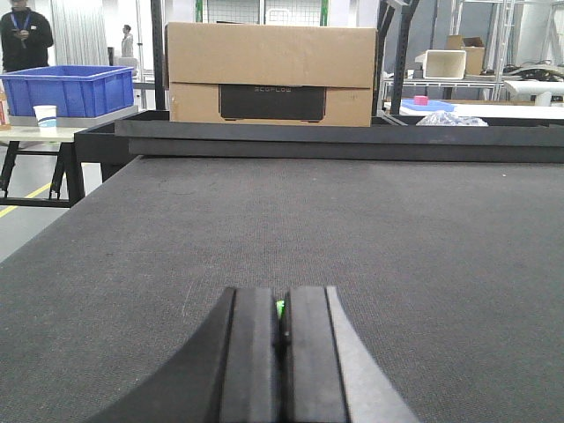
1. So how far away from us is the spot at pixel (248, 373) in this picture in millimetres?
78 millimetres
2. If I drew a straight line from the blue bin seen at (66, 88) to the large cardboard box seen at (270, 70), how long would it be in millimetres?
806 millimetres
3. i need the depth for the paper cup seen at (45, 115)
Report lengths in millimetres.
1347 millimetres
